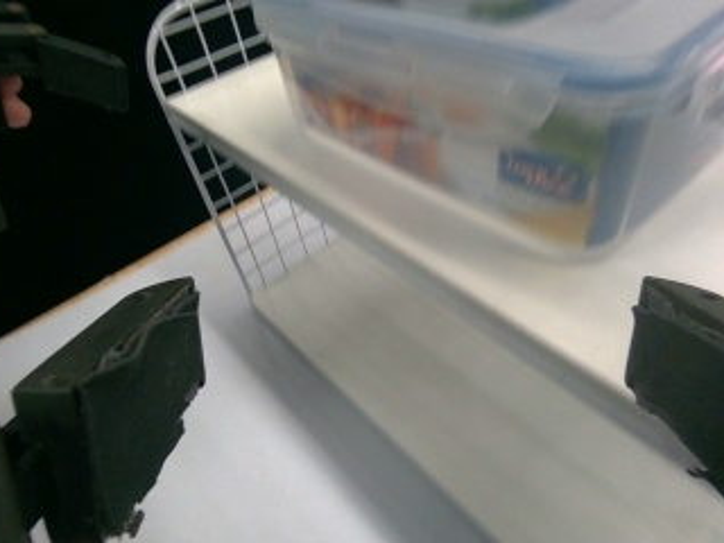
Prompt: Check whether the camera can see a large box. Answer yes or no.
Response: Yes

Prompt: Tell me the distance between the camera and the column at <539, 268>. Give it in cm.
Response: I can't find the column in this picture.

